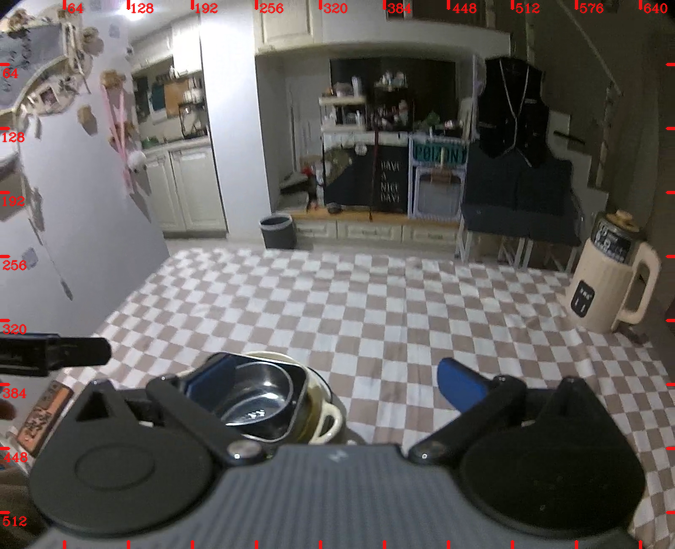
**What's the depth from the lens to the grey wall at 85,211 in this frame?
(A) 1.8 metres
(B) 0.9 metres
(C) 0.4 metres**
B

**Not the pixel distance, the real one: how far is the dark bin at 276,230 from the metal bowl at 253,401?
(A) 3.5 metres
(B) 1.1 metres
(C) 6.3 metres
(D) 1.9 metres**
D

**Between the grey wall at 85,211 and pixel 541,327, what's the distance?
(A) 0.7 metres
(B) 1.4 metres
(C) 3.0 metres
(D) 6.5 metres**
B

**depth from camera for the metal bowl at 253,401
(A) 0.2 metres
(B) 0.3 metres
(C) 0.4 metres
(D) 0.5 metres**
C

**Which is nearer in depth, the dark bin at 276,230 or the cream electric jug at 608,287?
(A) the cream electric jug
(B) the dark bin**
A

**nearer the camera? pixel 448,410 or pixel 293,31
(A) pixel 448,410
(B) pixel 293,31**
A

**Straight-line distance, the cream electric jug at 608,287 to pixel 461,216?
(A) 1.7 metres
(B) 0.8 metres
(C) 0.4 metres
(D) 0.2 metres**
A

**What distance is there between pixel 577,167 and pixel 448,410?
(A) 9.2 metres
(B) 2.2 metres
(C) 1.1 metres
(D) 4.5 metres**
B

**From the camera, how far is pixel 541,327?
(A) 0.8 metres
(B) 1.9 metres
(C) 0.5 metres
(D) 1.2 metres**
C

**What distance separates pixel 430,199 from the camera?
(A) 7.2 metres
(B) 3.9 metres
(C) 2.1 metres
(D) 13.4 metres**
C

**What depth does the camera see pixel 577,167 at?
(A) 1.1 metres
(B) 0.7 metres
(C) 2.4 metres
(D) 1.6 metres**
D

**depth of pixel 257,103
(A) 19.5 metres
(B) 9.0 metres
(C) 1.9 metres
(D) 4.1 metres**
C

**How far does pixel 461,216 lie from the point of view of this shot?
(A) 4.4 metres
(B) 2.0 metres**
B

